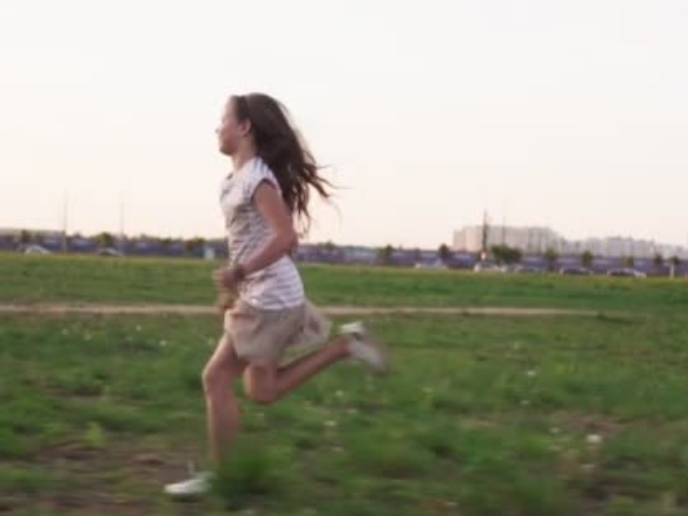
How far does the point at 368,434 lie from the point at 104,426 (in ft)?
5.07

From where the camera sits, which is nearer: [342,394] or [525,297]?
[342,394]

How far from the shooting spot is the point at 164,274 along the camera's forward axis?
40.2 meters

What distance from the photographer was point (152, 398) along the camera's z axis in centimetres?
814

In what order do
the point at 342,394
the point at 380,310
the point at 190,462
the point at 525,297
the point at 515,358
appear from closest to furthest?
the point at 190,462
the point at 342,394
the point at 515,358
the point at 380,310
the point at 525,297

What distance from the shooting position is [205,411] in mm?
7613

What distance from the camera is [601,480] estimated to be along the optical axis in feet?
18.4

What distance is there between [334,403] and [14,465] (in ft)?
9.61

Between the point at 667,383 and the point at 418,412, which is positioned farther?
the point at 667,383

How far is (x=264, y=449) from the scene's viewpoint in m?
5.55

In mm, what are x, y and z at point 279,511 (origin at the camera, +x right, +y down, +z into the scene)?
(-256, 1012, 4782)

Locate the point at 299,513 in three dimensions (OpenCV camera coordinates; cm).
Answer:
(-17, 100, 471)

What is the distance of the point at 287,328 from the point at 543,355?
803cm

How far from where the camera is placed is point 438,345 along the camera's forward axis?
1362 centimetres

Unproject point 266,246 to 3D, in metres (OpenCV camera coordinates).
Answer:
(-0.32, -0.05, 4.98)

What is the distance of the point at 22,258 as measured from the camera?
201 ft

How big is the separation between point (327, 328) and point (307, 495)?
0.73m

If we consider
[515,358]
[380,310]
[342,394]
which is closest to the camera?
[342,394]

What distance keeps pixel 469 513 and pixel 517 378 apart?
507 cm

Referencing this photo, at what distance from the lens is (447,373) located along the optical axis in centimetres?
998

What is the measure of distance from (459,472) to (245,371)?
117 centimetres

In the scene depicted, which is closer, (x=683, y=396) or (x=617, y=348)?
(x=683, y=396)

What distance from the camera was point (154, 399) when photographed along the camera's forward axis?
8065 mm
